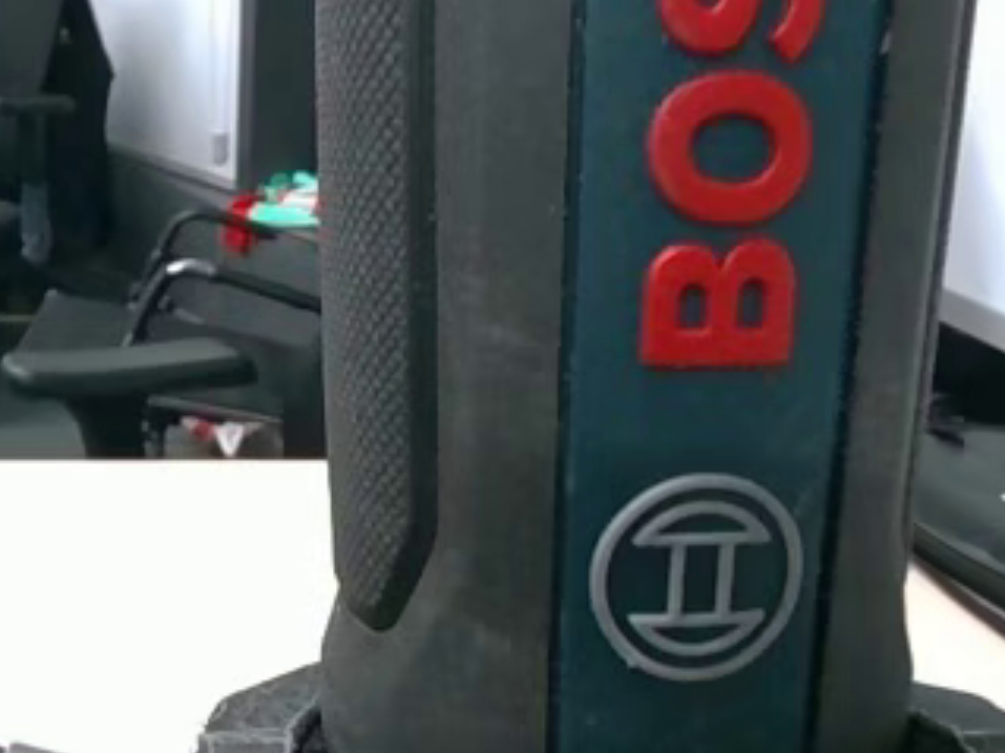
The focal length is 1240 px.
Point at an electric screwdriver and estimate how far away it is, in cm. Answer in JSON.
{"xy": [647, 61], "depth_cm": 5.9}
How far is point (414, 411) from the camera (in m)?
0.066
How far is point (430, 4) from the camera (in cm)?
6.0
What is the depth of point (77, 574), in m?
0.520
